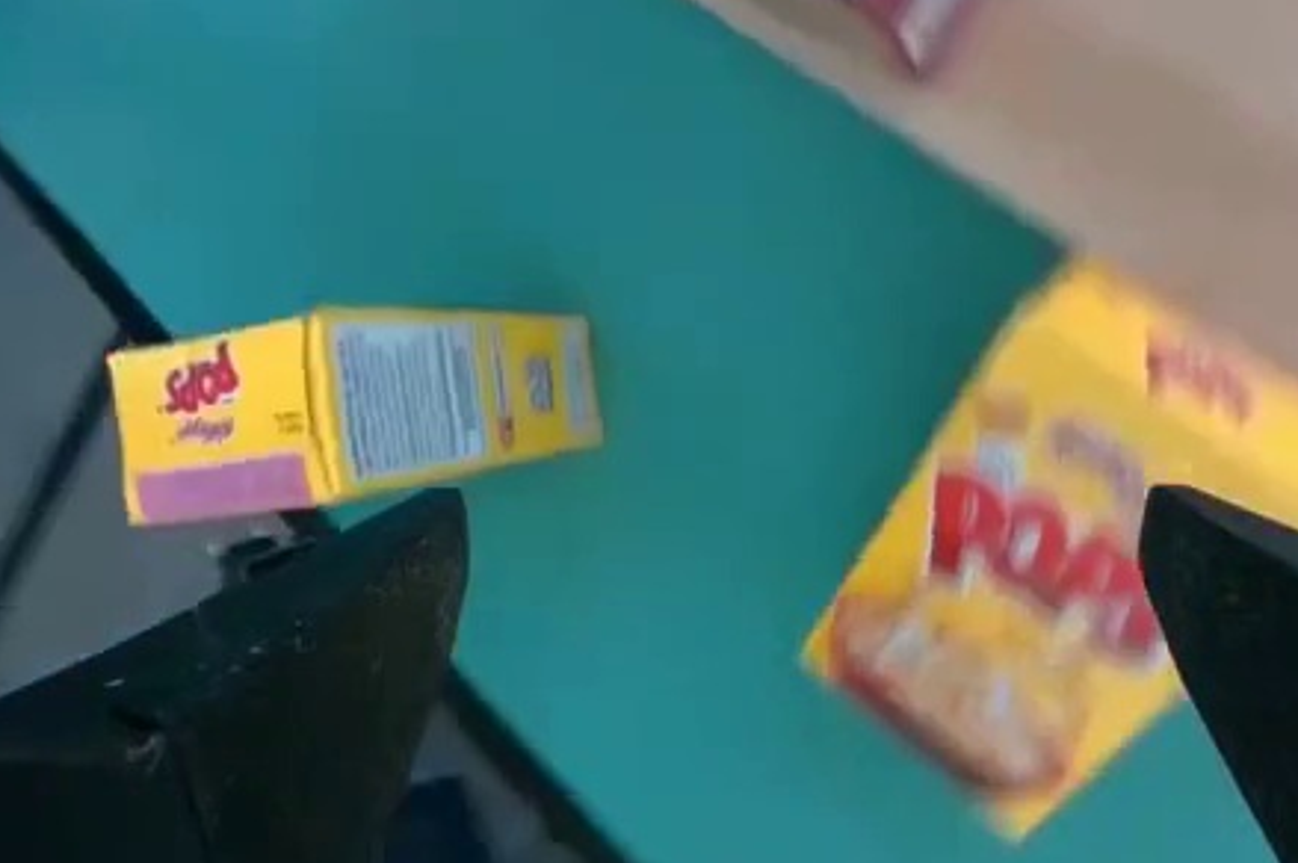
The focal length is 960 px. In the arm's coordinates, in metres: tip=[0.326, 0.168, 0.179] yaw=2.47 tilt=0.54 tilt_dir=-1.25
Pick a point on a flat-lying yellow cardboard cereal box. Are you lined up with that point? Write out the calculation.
Flat-lying yellow cardboard cereal box: pixel (1080, 560)
Spot straight below the gripper: (1020, 441)
Offset right in the picture: about 0.013 m
Offset up in the picture: about -0.024 m
Picture right, in the arm's axes = (cos(yaw), sin(yaw)) = (cos(2.47), sin(2.47)) = (-0.783, 0.622)
Picture up, in the arm's axes = (-sin(yaw), cos(yaw)) = (-0.622, -0.783)
Move = offset right * picture right + offset up * picture up = 0.013 * (-0.783, 0.622) + (-0.024) * (-0.622, -0.783) = (0.005, 0.027) m
New position = tip + move = (0.326, 0.168) + (0.005, 0.027) = (0.331, 0.195) m
Length of the move = sqrt(0.005^2 + 0.027^2) = 0.027 m
Lined up (within 0.02 m)? 0.027 >= 0.02, so no
